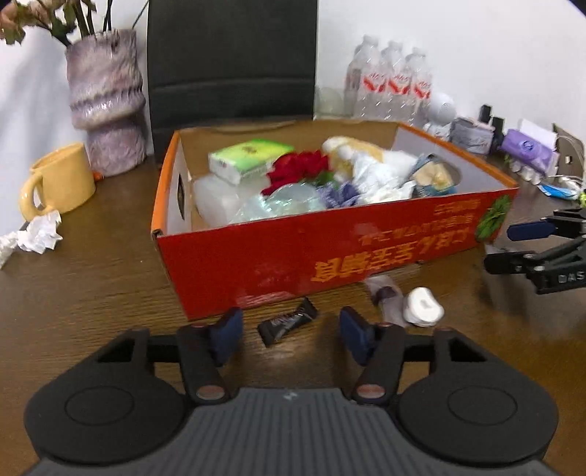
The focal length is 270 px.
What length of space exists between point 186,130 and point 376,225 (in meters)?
0.261

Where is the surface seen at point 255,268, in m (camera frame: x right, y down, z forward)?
(-0.021, 0.013, 0.159)

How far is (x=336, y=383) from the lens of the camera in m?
0.141

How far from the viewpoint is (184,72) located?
317 mm

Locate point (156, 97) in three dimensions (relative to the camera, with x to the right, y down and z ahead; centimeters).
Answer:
(-19.9, -21.7, 32.3)

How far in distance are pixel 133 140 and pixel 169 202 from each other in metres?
0.314

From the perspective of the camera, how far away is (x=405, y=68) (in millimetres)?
458

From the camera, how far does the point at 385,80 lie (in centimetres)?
45.3

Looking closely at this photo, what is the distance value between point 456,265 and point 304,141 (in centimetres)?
25.0

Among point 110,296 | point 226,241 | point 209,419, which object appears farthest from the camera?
point 110,296

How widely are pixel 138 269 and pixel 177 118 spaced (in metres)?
0.258

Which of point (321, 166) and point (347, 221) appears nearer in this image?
point (347, 221)

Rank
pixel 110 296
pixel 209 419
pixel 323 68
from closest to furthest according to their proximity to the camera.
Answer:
pixel 209 419
pixel 110 296
pixel 323 68

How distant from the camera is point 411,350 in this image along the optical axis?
88 mm

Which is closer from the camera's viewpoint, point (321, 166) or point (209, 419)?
point (209, 419)

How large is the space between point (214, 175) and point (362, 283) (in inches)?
6.41

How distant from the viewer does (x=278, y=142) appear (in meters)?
0.346

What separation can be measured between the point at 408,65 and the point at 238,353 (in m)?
0.623

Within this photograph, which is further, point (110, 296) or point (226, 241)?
point (110, 296)

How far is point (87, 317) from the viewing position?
0.165 metres

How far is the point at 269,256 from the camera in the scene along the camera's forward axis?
15.6 cm

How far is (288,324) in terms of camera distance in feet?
0.540

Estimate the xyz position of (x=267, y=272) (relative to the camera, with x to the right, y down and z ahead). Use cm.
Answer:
(-1.5, 1.6, 16.4)
